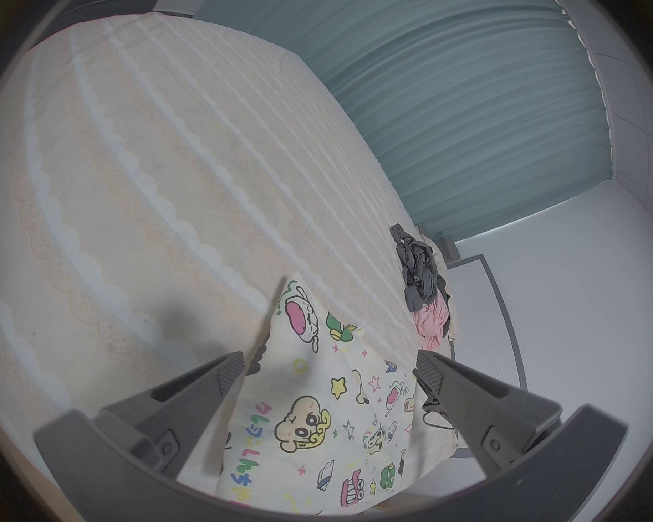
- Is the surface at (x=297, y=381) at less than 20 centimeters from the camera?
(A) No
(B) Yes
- B
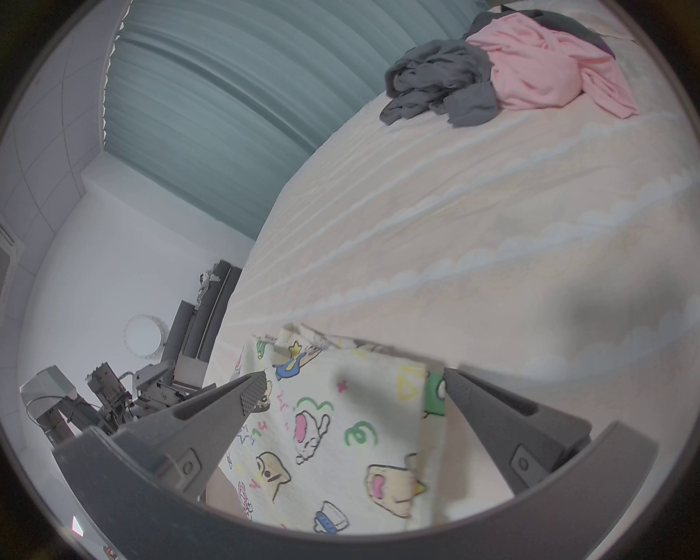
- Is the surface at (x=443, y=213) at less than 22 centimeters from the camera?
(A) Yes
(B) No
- A
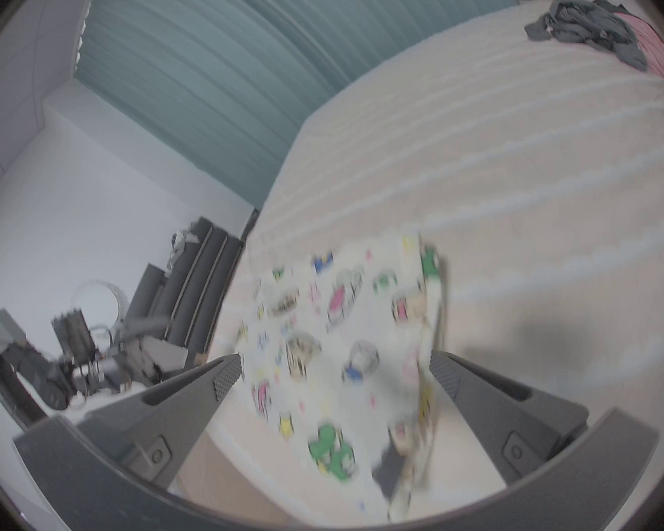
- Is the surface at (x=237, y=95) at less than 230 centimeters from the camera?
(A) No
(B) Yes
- B
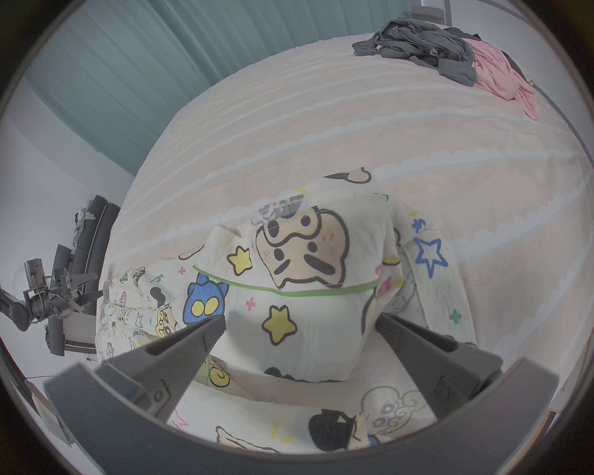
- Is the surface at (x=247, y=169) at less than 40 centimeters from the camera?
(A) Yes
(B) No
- A
